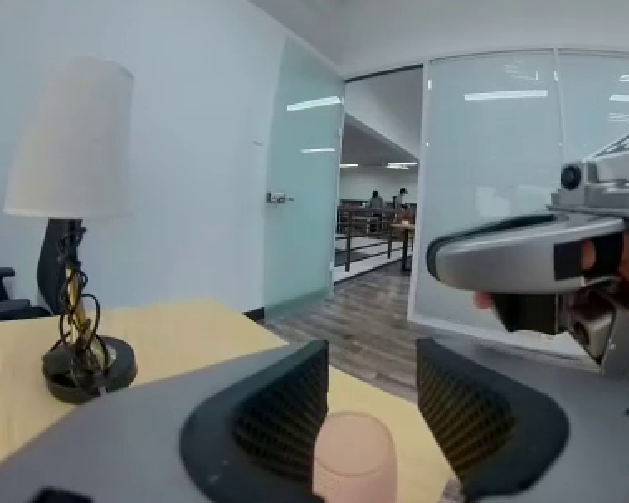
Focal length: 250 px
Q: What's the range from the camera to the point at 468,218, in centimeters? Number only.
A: 162.9
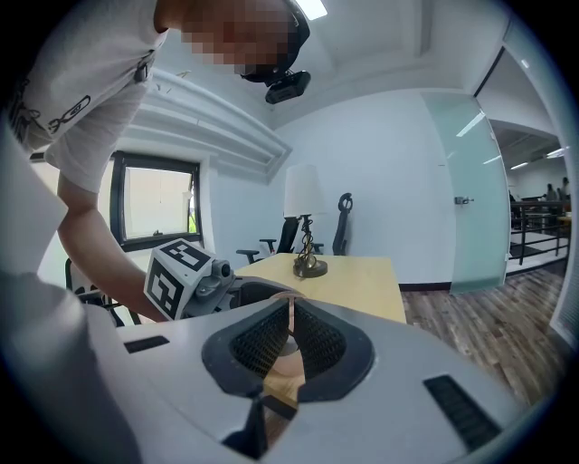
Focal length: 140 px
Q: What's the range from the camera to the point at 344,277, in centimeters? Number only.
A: 40.6
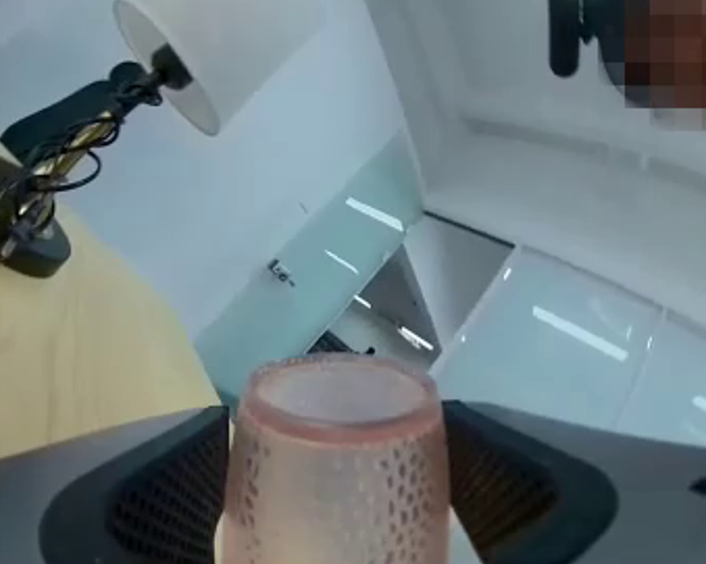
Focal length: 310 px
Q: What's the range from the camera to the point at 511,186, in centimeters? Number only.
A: 248.7
